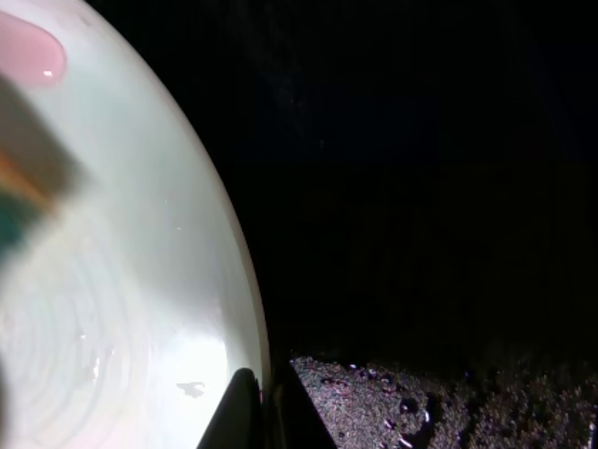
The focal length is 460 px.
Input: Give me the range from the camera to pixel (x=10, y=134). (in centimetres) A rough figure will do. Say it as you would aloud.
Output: eleven centimetres
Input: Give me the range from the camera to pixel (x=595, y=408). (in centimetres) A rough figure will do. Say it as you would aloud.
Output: ten centimetres
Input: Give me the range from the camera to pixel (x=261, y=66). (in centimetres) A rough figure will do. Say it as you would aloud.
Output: ten centimetres
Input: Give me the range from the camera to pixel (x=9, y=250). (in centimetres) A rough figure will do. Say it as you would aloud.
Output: eleven centimetres
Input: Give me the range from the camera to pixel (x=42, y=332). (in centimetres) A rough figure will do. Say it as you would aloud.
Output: twelve centimetres
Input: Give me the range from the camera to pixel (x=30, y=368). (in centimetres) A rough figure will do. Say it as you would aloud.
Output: twelve centimetres
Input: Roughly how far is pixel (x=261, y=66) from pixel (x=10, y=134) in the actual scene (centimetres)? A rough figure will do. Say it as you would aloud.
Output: seven centimetres
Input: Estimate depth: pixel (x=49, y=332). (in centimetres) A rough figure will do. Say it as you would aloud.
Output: eleven centimetres
